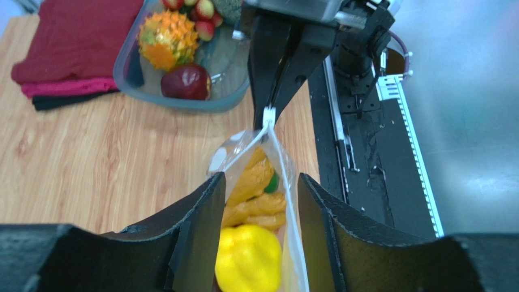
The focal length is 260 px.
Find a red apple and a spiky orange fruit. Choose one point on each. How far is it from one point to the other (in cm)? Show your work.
Red apple: at (186, 82), depth ≈ 44.4 cm
Spiky orange fruit: at (168, 40), depth ≈ 44.3 cm
Difference in the image plane ≈ 7.8 cm
Depth difference = 44.4 − 44.3 = 0.1 cm
Total distance = √(difference in the image plane² + depth difference²) = √(7.8² + 0.1²) = 7.8 cm
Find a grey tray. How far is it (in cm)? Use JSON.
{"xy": [183, 105], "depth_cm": 41.5}
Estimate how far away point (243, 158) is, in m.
0.220
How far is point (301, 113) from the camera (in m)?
0.482
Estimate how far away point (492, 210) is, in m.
0.390
